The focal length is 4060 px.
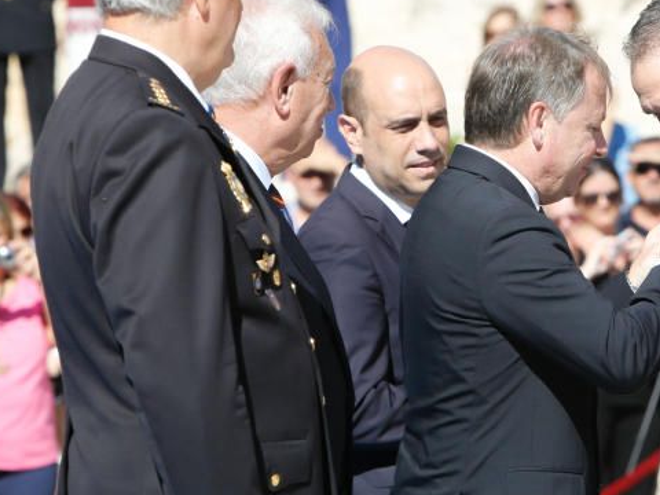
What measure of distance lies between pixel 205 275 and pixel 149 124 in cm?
28

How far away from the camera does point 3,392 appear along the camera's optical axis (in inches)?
617

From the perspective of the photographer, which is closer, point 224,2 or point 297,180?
point 224,2

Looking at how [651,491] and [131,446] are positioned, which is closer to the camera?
[131,446]

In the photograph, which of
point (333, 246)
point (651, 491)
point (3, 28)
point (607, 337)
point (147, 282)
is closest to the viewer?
point (147, 282)

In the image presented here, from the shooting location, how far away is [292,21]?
8526 millimetres

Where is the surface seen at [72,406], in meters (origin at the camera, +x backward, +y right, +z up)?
(-7.15, -0.45, -0.28)

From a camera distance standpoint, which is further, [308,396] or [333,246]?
[333,246]

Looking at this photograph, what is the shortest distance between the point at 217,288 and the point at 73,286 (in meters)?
0.36

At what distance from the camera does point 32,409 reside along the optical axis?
15734 millimetres

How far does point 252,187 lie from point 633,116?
84.1 feet

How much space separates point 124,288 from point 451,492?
195 centimetres

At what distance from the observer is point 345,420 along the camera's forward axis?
7734 mm

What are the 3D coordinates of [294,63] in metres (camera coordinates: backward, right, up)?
(-8.50, -0.07, 0.38)

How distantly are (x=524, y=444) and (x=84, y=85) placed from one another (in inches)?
64.6

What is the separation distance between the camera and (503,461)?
836 centimetres

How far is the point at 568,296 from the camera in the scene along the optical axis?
8.12 meters

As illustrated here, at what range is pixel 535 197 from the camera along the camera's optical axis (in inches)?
341

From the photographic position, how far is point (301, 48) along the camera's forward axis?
8.49m

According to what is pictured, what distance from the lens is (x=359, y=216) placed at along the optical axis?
407 inches

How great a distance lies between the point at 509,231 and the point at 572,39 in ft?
2.14

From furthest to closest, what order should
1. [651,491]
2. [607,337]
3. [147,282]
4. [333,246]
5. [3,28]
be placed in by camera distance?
[3,28], [651,491], [333,246], [607,337], [147,282]

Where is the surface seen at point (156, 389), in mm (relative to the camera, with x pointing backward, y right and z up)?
(-6653, -285, -233)
